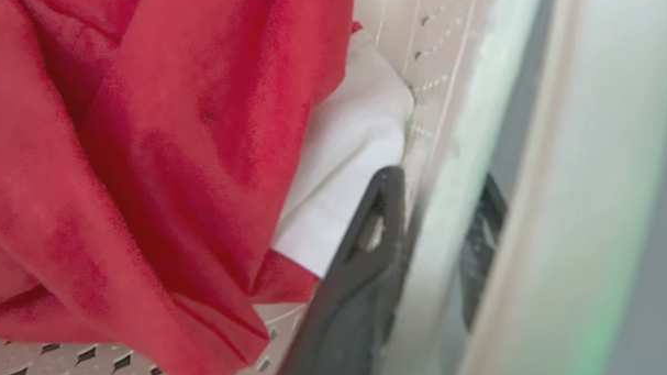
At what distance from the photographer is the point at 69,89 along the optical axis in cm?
20.2

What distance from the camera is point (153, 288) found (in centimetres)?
18.1

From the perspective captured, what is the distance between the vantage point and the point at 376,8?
245mm

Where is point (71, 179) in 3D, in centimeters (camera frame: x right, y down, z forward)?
(-8.0, -0.3, 18.3)

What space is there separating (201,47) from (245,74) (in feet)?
0.055

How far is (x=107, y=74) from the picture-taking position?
199 mm

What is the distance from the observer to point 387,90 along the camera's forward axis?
0.216 meters

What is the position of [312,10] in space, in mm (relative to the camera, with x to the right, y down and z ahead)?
(-7, -63, 194)

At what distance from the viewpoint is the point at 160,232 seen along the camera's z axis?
19.5 centimetres

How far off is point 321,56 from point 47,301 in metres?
0.125

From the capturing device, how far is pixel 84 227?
7.18 inches

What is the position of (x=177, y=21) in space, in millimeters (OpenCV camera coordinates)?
(-51, -55, 186)

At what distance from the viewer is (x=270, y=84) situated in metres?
0.196

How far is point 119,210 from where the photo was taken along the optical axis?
0.184 metres

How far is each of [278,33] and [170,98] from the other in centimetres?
4.3

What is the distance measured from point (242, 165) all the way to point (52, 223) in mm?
59
